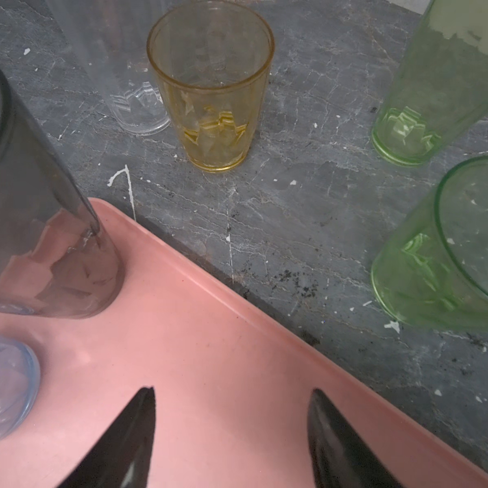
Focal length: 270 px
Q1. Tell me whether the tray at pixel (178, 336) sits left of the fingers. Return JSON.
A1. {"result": true}

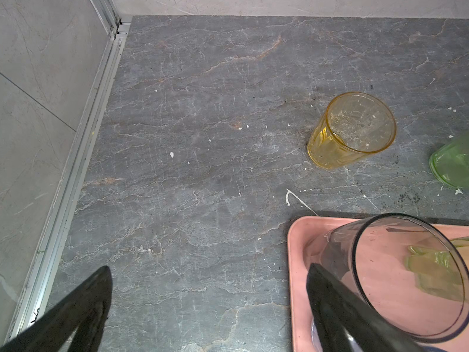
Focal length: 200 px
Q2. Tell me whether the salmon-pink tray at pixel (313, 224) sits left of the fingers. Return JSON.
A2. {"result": false}

